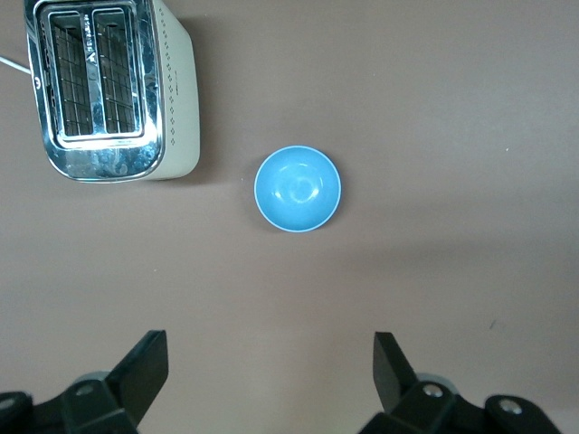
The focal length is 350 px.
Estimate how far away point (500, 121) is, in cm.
57.7
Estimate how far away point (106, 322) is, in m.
0.64
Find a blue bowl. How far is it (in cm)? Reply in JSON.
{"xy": [298, 187], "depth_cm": 58.4}
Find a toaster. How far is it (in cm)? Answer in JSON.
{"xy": [113, 62], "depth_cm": 44.7}
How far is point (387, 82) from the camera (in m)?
0.57
